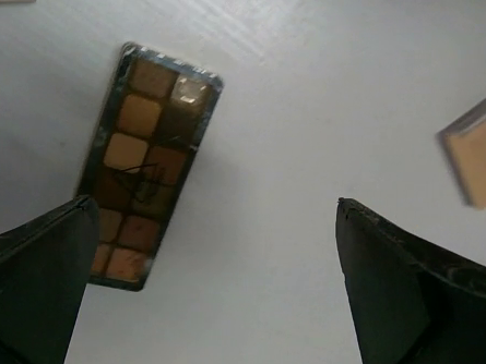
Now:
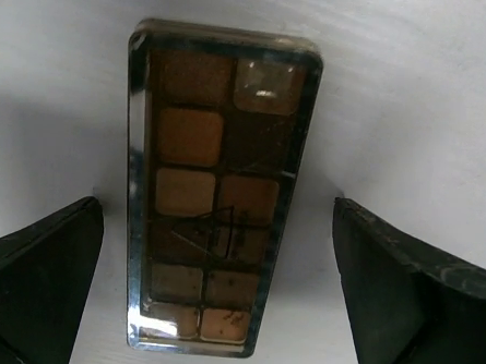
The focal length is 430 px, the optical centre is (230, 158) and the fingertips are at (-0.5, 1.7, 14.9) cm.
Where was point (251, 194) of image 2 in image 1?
[167, 160]
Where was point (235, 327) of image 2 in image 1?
[133, 268]
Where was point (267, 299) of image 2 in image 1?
[160, 244]
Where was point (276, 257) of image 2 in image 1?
[174, 209]
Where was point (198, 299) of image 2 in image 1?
[112, 239]
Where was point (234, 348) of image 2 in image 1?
[128, 284]
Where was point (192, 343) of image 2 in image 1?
[99, 279]
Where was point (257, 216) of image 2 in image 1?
[168, 176]
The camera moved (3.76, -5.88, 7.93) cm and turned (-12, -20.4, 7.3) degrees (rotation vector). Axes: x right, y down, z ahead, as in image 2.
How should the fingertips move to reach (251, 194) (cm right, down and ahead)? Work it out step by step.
Same point in image 1: (167, 160)
Lens distortion: small
With the camera's turn undone = (167, 160) rotated by (12, 20.4, -7.3) degrees = (317, 66)
Shift in y = 66 − 194 = -128 px
Pixels from centre = 66 − 158 = -92 px
Depth = (focal length × move down − pixels from centre × move ahead) ÷ shift = (430 × (-5.88) − (-92) × 7.93) ÷ (-128) = (-2528.4 − (-729.56)) ÷ (-128) = -1798.84 ÷ (-128) = 14.1 cm
Right of the camera = (x − centre x) × depth ÷ focal length = (251 − 230) × 14.1 ÷ 430 = 0.7 cm
Down from the camera = (y − centre y) × depth ÷ focal length = (194 − 158) × 14.1 ÷ 430 = 1.2 cm
From the fingertips = (right, down, depth) − fingertips = (0.7, 1.2, 14.1) − (-0.5, 1.7, 14.9) = (1.2, -0.5, -0.8) cm
Would closing now pinch that exact spot? yes
